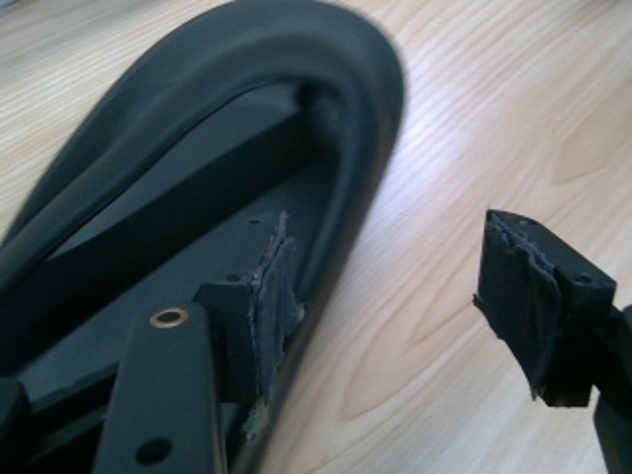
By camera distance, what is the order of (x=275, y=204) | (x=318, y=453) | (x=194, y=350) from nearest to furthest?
(x=194, y=350), (x=318, y=453), (x=275, y=204)

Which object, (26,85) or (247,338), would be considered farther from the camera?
(26,85)

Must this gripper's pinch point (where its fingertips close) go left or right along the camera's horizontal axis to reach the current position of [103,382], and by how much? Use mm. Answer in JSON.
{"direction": "left", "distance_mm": 49}

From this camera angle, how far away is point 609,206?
0.20 meters

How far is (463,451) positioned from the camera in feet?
0.50

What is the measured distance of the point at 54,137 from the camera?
182 millimetres

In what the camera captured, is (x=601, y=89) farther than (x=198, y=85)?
Yes

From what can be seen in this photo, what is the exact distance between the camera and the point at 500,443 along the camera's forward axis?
15.4 centimetres

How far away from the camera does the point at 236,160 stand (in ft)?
0.60

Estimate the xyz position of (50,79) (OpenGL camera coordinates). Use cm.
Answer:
(-11.4, 6.8, -19.1)

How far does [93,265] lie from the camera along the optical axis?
0.524ft

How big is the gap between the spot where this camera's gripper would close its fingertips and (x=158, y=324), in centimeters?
6.0

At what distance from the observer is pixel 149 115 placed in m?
0.18

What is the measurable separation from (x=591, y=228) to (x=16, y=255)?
234 millimetres

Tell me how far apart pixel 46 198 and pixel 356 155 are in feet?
0.41

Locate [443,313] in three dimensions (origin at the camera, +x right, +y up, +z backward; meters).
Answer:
(0.052, -0.031, -0.170)

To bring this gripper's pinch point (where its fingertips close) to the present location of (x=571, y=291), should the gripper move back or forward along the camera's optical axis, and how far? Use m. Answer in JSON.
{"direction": "back", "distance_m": 0.042}

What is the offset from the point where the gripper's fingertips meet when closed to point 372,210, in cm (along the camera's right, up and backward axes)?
(0.7, 1.3, -7.3)

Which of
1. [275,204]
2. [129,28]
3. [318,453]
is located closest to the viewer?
[318,453]

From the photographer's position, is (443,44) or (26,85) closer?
(26,85)

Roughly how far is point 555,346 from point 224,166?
0.14 metres

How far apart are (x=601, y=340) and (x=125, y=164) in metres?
0.17

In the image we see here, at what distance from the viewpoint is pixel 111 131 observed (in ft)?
0.60

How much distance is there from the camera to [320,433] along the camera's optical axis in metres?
0.15

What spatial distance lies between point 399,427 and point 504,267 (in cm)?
8.9

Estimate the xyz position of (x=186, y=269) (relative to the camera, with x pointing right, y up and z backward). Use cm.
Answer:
(-4.8, -1.2, -16.5)

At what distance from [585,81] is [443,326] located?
0.545ft
